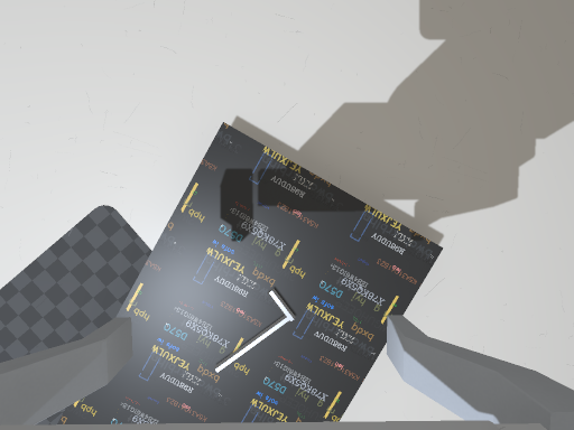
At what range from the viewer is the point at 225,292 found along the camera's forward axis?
0.230m

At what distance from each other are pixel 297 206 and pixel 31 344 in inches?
8.39

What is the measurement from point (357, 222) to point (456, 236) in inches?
3.07

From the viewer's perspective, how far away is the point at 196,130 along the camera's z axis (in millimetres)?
242

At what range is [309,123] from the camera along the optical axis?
0.242 m

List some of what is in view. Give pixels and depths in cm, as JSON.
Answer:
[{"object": "hex key", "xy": [262, 335], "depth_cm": 22.7}, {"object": "book", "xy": [227, 302], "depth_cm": 23.0}]

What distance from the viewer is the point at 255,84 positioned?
24.0cm

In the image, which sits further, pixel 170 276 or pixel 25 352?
pixel 25 352

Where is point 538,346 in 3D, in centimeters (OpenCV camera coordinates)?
(18.1, 9.5, 25.4)

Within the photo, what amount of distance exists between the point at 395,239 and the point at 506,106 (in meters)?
0.121

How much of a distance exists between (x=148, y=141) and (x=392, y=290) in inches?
7.57

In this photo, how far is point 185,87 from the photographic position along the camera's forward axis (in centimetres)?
24.0

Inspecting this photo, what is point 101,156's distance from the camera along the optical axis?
243 mm

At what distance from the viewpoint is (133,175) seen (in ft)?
0.800

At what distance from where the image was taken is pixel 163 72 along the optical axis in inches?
9.42

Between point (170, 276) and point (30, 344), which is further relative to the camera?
point (30, 344)

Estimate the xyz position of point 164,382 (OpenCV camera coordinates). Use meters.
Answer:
(-0.081, 0.111, 0.234)
